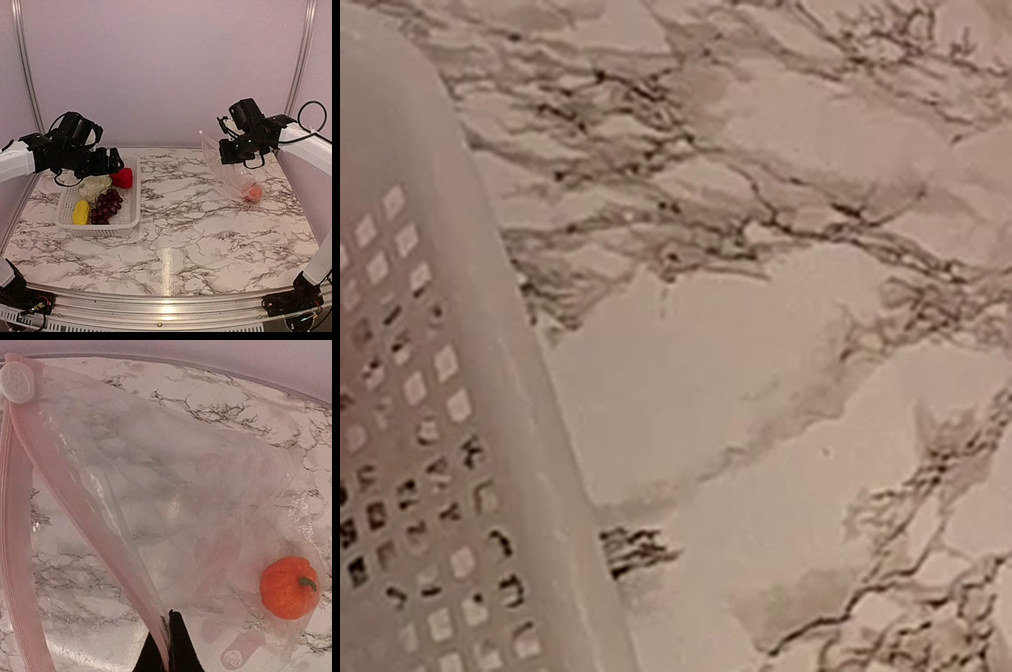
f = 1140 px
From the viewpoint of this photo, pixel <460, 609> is 24.0 cm away.
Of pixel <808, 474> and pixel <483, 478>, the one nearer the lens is pixel <483, 478>.
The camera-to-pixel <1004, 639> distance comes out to 41.8 cm.
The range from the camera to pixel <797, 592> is 37.8 cm.
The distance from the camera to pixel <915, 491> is 42.4 cm.
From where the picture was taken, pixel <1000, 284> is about 50.3 cm away.
